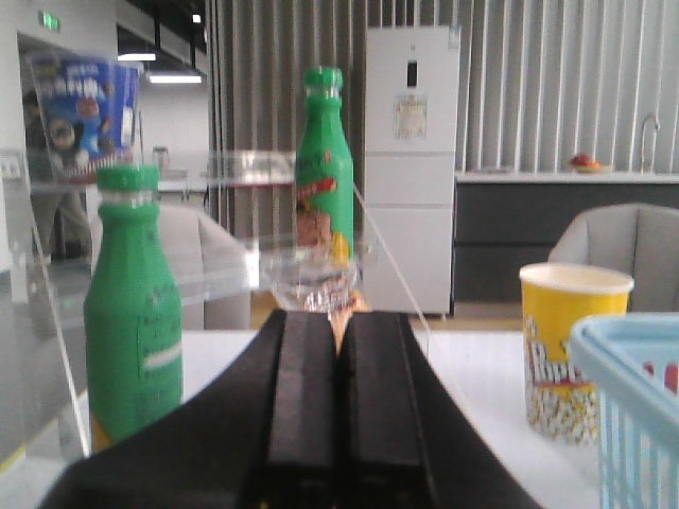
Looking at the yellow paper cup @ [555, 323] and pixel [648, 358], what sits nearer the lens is pixel [648, 358].
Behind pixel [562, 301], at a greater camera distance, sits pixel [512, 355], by 10.6 inches.
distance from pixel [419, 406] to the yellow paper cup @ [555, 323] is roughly 21.4 inches
